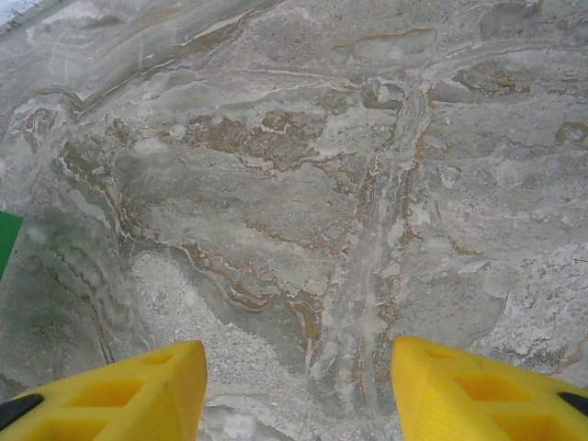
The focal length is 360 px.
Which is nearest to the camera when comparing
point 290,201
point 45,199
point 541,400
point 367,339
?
point 541,400

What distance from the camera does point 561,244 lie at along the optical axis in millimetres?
180

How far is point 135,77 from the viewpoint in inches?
12.91

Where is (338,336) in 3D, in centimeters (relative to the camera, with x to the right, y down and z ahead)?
(2.6, 7.0, 21.8)

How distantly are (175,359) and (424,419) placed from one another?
0.054 m

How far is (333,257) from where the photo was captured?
227mm

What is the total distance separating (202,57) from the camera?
298 millimetres

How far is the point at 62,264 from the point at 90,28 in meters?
0.242

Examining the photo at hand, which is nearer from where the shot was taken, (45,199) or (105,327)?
(105,327)

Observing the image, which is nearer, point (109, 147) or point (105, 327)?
point (105, 327)

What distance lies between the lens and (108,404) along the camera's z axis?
2.85 inches

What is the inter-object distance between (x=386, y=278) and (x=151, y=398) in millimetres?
168

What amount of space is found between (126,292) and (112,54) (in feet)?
0.759

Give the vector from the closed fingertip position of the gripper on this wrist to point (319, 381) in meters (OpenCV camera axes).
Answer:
(0.014, 0.063, 0.124)

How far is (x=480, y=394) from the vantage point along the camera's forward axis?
0.072 meters

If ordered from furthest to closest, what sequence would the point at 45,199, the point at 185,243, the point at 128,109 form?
the point at 45,199, the point at 128,109, the point at 185,243

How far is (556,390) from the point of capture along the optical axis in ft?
0.208

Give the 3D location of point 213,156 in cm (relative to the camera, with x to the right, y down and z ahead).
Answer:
(-6.3, -5.0, 27.7)

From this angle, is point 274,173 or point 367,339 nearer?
point 367,339

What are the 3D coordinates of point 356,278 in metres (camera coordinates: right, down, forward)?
(0.038, 0.035, 0.219)

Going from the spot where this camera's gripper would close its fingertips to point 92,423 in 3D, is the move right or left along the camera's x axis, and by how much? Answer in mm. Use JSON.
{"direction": "left", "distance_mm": 34}

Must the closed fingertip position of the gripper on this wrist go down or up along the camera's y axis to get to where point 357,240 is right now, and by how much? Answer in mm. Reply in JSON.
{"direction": "up", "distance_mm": 23}

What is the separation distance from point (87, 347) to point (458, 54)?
353mm

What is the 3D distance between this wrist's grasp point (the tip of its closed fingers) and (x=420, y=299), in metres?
0.130

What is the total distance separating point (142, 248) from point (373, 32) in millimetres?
237

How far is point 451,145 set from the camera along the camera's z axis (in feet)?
0.685

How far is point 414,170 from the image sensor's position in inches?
8.46
